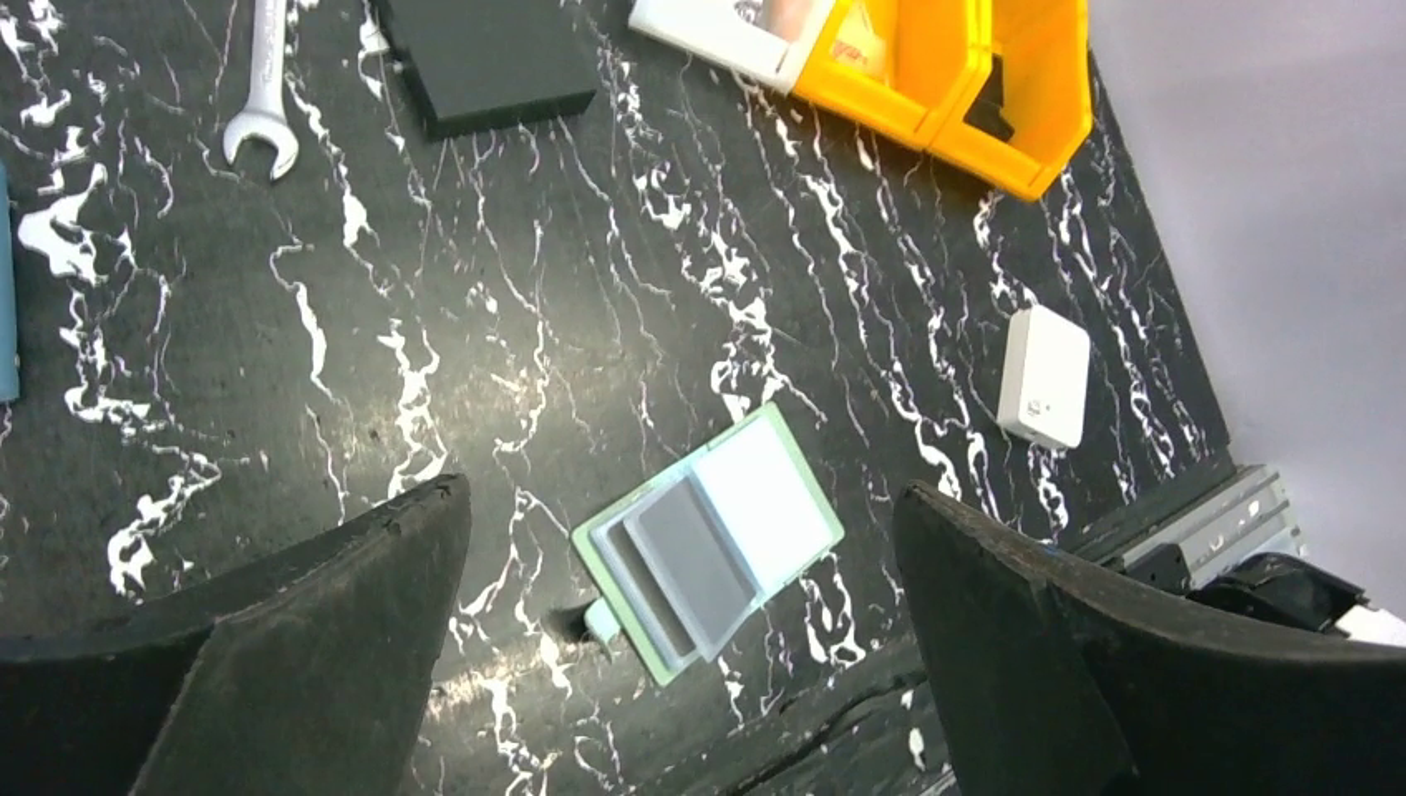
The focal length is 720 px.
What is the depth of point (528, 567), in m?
0.39
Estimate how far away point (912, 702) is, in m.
0.49
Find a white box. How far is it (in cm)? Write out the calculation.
Pixel: (1045, 378)
Opposite edges: (1037, 443), (1053, 311)
Size in the image = √((1053 - 1037)² + (443 - 311)²) = 133 px
Real size ≈ 11.2 cm
Distance from the camera = focal length · real size / size in the image = 720 · 11.2 / 133 = 60.6 cm
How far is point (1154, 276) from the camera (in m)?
0.69
